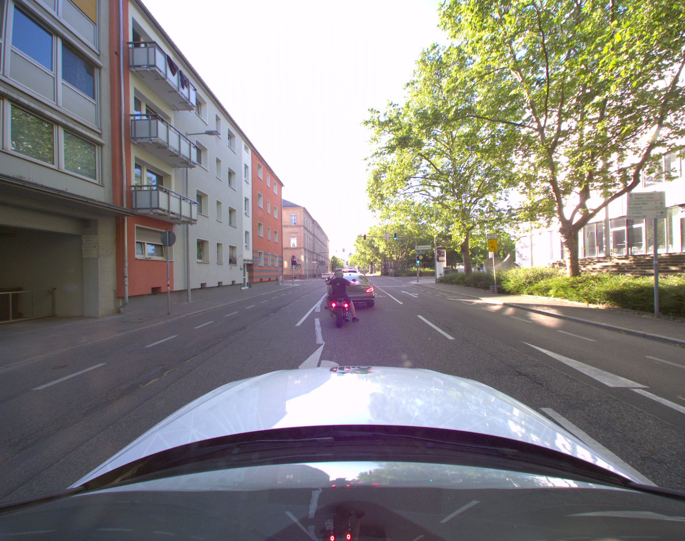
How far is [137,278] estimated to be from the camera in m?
10.2

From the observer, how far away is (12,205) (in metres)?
7.01

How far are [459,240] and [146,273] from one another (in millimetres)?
21006

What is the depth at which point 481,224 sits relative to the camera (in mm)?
20570

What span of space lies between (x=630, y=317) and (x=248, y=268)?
2247cm

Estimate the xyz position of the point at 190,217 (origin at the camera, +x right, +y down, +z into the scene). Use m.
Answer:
(-7.25, -2.34, 11.88)

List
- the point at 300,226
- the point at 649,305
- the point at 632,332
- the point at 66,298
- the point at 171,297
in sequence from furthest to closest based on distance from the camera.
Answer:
1. the point at 300,226
2. the point at 171,297
3. the point at 66,298
4. the point at 649,305
5. the point at 632,332

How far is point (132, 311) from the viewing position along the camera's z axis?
10126 millimetres

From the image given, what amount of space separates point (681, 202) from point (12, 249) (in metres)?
34.8

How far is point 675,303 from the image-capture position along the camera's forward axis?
6.97 meters

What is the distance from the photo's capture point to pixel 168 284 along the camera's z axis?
11921 mm

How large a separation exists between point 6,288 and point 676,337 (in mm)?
18668

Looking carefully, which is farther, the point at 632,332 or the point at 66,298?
the point at 66,298

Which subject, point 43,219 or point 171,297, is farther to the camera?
point 171,297

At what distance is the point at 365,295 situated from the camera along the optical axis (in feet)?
31.9

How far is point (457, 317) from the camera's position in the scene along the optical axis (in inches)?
322

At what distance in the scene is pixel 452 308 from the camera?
9.94 meters

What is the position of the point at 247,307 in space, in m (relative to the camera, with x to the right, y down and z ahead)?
(-4.56, 1.72, 11.70)

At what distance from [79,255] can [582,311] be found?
56.7 feet

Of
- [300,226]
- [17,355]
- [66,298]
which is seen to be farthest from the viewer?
[300,226]

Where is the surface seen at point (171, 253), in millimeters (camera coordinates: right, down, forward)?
(-8427, -742, 12287)

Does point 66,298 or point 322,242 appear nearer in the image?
point 66,298

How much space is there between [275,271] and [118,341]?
22594 millimetres
